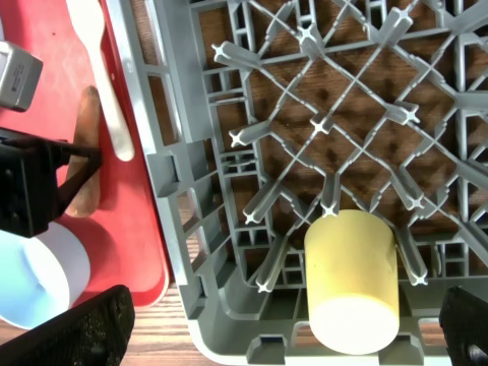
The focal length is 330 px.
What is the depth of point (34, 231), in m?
0.226
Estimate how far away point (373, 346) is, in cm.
21.0
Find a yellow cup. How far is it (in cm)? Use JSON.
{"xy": [351, 275], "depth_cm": 20.7}
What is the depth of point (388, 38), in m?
0.212
